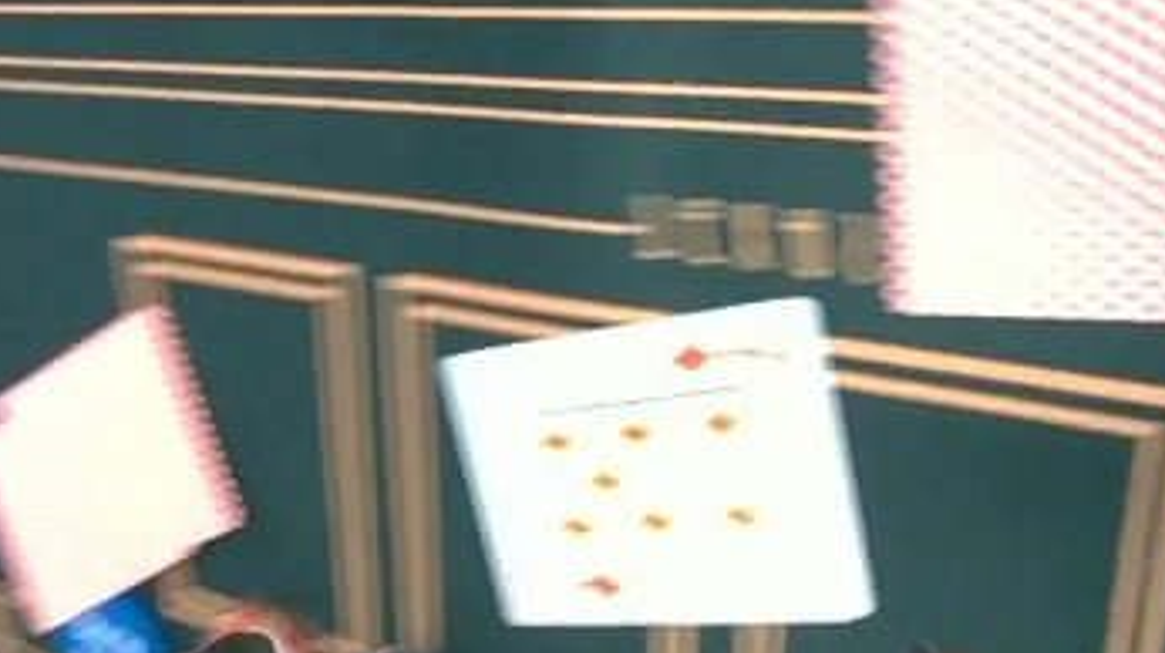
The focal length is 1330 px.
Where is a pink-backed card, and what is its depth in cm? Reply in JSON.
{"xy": [99, 479], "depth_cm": 38.4}
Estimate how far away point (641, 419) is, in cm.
27.4
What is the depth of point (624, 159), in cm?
25.8
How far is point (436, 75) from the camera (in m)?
0.277
